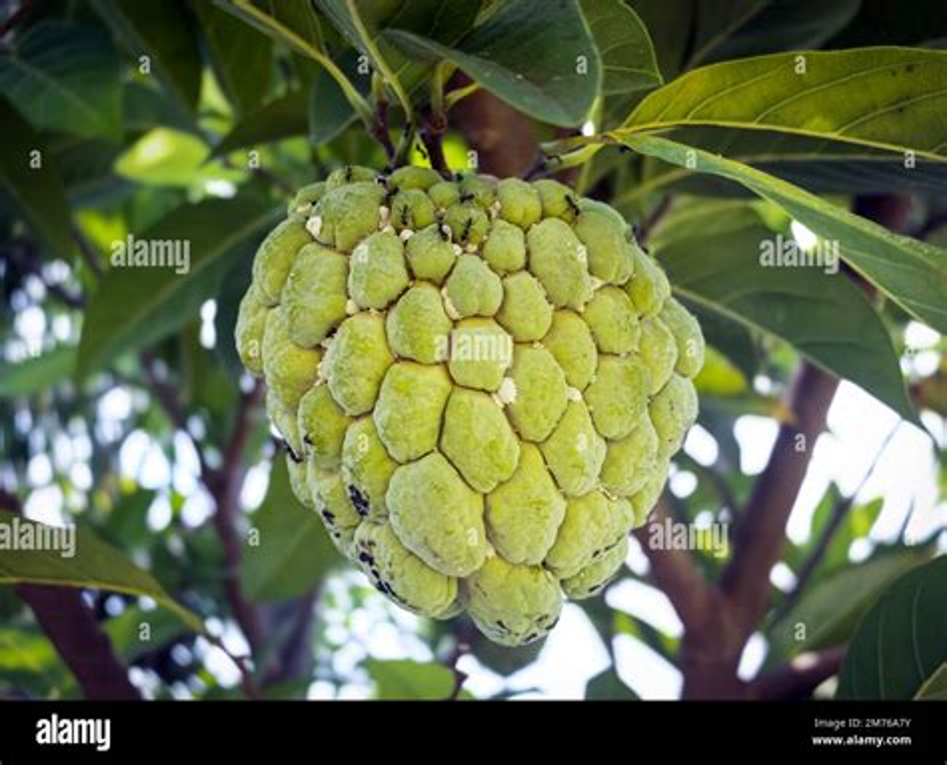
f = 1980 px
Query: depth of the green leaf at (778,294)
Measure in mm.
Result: 463 mm.
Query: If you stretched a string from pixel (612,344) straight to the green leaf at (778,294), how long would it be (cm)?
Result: 10.6 cm.
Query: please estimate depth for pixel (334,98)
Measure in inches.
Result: 16.6 in.
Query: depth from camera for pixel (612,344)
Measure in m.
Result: 0.369 m.
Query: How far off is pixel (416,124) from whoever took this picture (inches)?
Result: 16.0 in.
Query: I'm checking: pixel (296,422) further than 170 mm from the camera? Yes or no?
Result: Yes.
